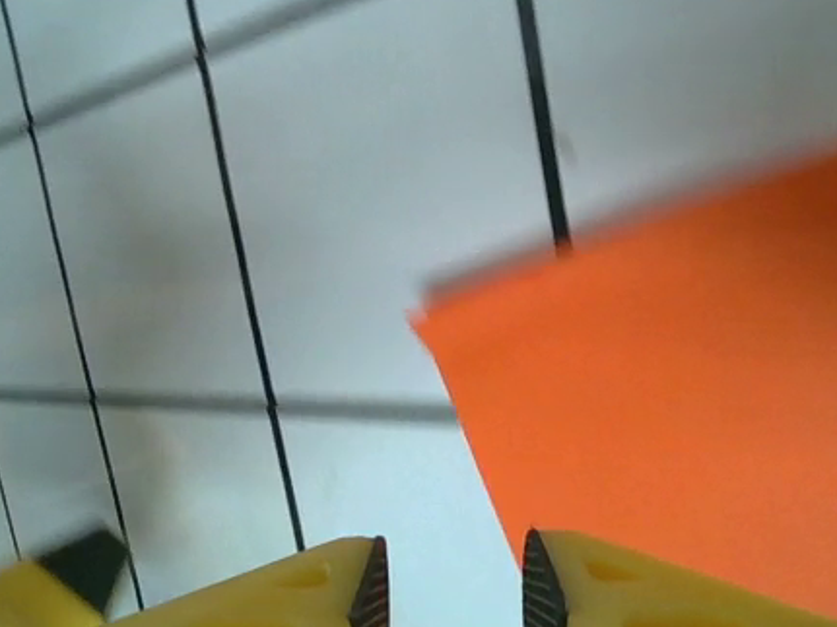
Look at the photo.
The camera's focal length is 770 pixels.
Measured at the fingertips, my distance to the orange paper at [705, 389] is 7 cm.
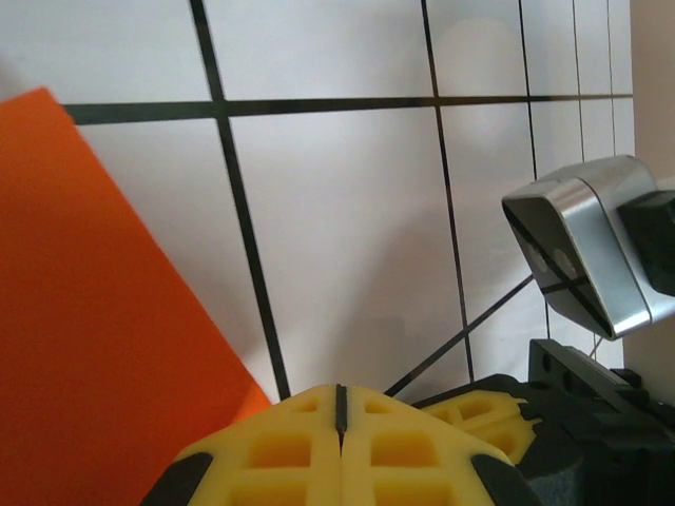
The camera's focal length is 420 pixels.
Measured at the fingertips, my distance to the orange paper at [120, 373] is 5 cm.
